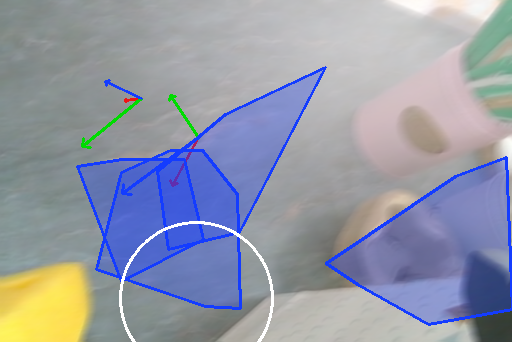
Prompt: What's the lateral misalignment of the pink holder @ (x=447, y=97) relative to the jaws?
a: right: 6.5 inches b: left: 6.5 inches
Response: a: right: 6.5 inches

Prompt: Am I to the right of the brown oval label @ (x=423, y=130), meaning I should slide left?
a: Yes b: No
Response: b: No

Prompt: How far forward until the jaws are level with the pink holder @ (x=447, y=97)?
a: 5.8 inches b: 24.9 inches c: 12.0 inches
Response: c: 12.0 inches

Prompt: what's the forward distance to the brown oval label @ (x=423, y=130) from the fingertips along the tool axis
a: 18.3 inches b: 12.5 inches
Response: b: 12.5 inches

